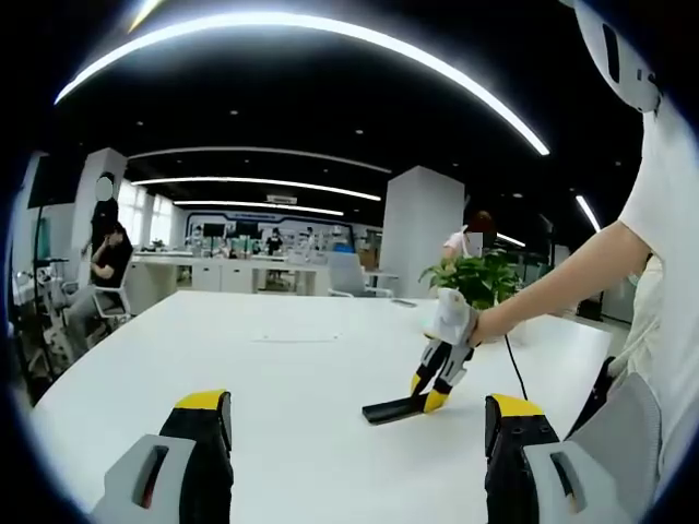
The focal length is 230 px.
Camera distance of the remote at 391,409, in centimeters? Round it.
33 centimeters
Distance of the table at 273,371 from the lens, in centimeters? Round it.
42 centimeters
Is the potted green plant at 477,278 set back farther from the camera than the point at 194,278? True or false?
false
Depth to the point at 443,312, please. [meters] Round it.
0.30 meters
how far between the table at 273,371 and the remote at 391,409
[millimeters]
248 millimeters
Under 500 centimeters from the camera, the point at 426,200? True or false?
true
